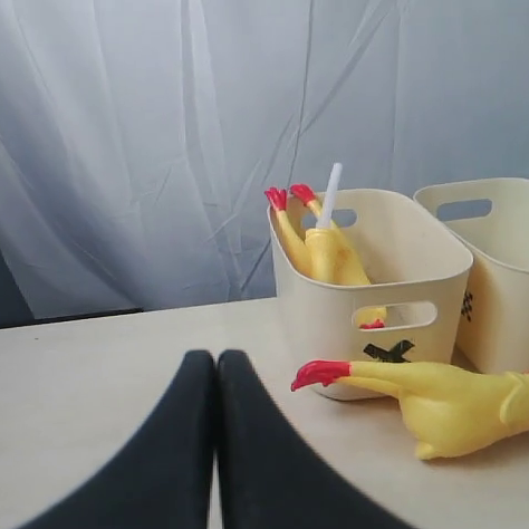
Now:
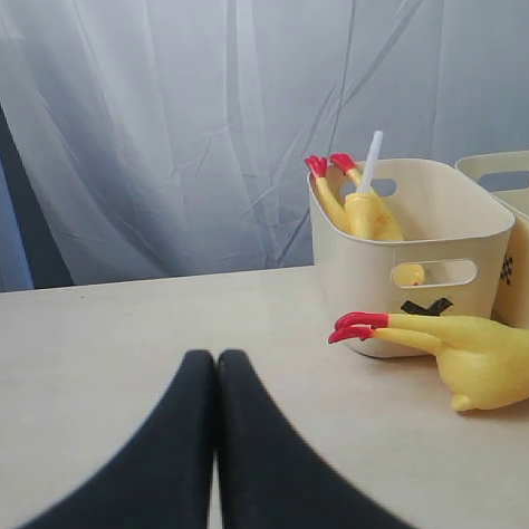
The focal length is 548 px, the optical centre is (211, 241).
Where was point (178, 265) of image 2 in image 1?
[140, 293]
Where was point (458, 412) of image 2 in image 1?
[422, 460]
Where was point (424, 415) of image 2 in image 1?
[389, 464]
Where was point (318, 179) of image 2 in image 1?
[278, 212]
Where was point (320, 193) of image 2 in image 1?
[281, 228]
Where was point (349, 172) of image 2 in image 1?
[310, 203]
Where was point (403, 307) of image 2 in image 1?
[365, 350]
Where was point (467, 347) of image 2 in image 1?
[429, 395]
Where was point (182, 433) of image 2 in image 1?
on the gripper
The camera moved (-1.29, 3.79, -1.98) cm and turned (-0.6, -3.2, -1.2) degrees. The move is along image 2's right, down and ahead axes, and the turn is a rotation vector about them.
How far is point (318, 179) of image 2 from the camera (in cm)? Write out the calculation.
Match in image 1: (278, 212)
Lens distortion: small
Without the rotation = (278, 212) rotated by (0.6, 3.2, 1.2) degrees = (310, 208)
Parallax in y = 208 - 179 = 29 px
Pixels from centre = 208 - 241 = -33 px
Depth = (focal length * move down - pixels from centre * move ahead) / parallax = (548 * 3.79 - (-33) * (-1.98)) / 29 = (2076.92 - 65.34) / 29 = 2011.58 / 29 = 69.4 cm
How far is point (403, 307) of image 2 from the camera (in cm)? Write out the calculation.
Match in image 1: (365, 350)
Lens distortion: small
Without the rotation = (365, 350) rotated by (0.6, 3.2, 1.2) degrees = (396, 349)
Parallax in y = 349 - 307 = 42 px
Pixels from centre = 349 - 241 = 108 px
Depth = (focal length * move down - pixels from centre * move ahead) / parallax = (548 * 3.79 - 108 * (-1.98)) / 42 = (2076.92 - (-213.84)) / 42 = 2290.76 / 42 = 54.5 cm
